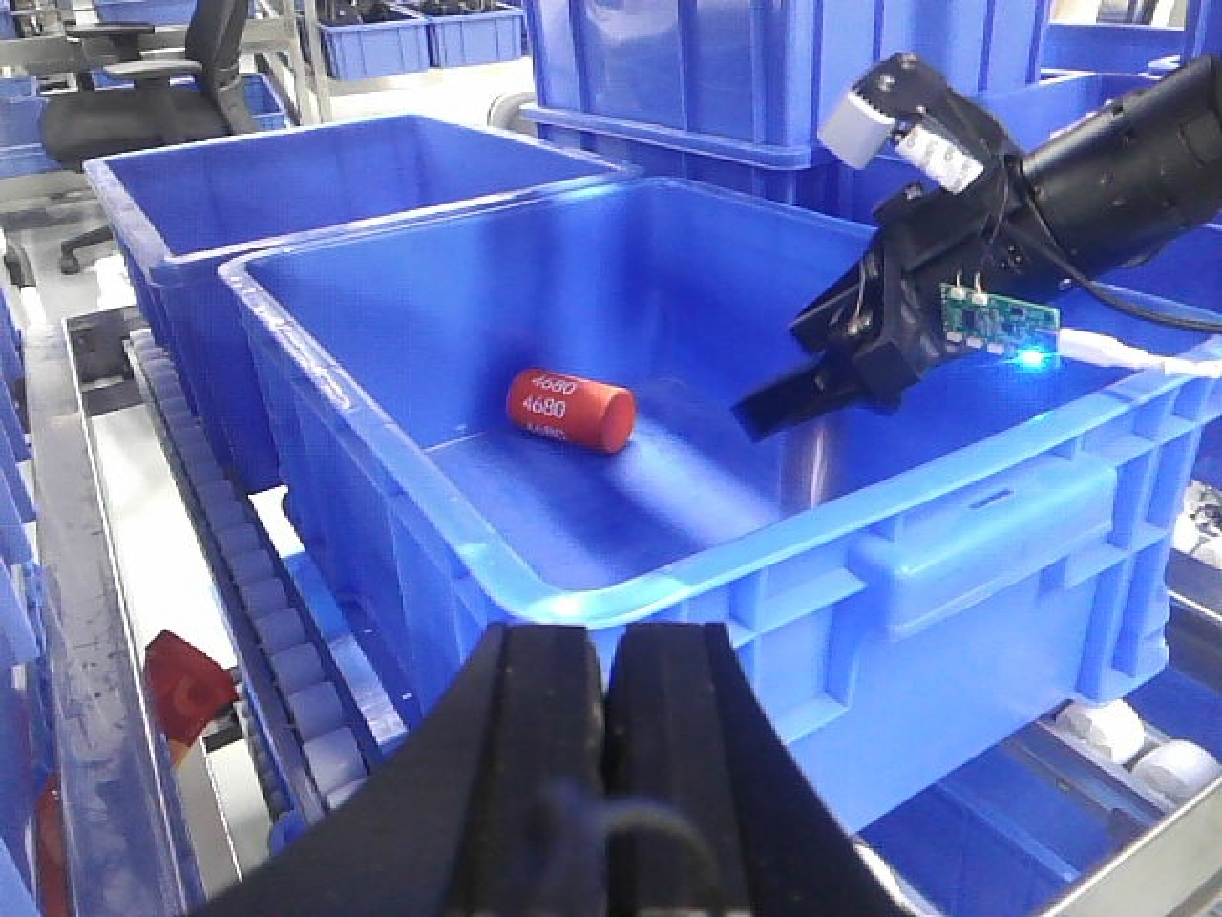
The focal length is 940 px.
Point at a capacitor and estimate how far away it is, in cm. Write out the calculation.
Position in the image: (571, 409)
Endpoints: (508, 391), (635, 426)
Size in the image = sqrt((635 - 508)^2 + (426 - 391)^2) = 132 px
True size: about 9.4 cm
Depth = focal length * true size / size in the image = 940 * 9.4 / 132 = 66.9 cm
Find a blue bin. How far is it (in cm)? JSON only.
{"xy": [953, 528], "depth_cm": 29.0}
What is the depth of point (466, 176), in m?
0.952
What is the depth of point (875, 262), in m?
0.411
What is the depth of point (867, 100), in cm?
37.8
